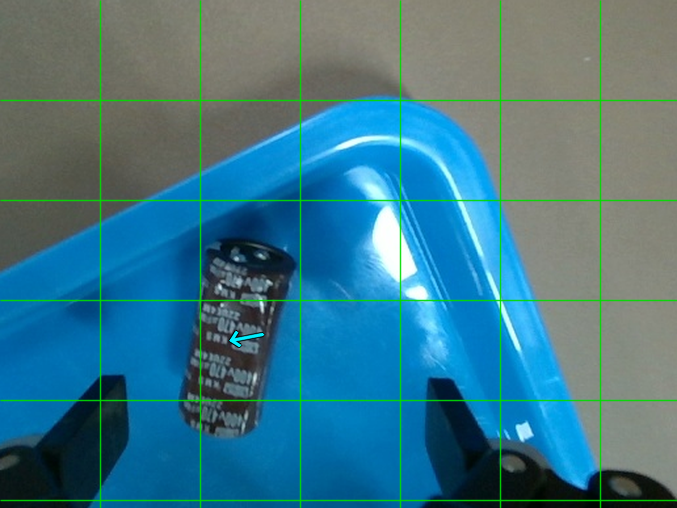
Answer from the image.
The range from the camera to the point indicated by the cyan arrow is 160 millimetres.
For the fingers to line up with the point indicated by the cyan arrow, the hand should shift 14 millimetres to the left.
